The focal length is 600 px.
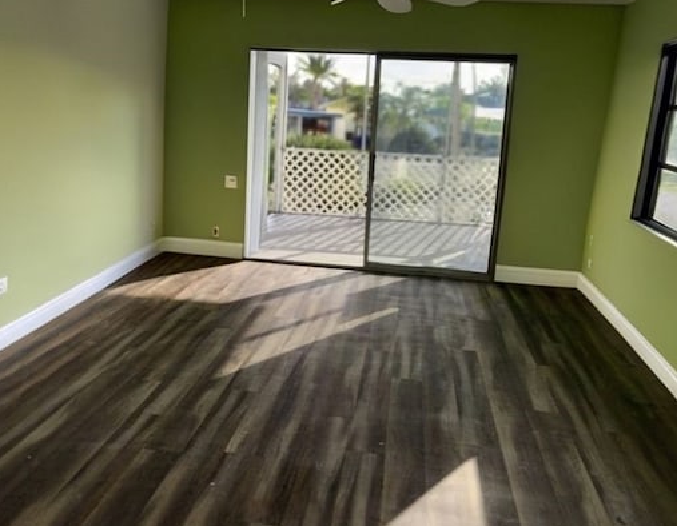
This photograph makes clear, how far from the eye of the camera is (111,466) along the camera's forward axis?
2464mm

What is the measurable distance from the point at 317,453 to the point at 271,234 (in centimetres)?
481

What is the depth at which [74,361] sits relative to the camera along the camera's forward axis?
3.41 metres

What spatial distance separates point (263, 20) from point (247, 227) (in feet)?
6.31

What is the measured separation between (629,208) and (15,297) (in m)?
4.24

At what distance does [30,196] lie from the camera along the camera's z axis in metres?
3.62

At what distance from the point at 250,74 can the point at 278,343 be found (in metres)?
2.86

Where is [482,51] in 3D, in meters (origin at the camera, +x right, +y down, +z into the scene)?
(1.25, -1.84, 5.23)

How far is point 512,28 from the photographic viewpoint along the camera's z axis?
5160 millimetres

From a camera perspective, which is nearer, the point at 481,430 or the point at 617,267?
the point at 481,430

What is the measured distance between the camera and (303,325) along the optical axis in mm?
4230

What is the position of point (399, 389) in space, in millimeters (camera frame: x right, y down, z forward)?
(337, 696, 3369)

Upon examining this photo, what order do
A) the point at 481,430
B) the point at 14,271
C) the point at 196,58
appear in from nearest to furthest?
the point at 481,430
the point at 14,271
the point at 196,58

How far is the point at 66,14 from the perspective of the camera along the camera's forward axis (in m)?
3.77

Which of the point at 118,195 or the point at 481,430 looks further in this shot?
the point at 118,195

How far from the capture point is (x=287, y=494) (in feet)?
7.79

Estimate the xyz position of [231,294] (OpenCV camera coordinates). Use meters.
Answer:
(-0.86, 0.25, 4.80)

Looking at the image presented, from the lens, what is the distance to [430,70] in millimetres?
5408

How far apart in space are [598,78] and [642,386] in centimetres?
283

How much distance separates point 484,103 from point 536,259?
1.50 m

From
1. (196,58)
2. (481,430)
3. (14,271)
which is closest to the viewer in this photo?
(481,430)

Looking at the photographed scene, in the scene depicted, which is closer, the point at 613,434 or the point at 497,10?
the point at 613,434

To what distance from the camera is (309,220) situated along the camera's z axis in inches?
325
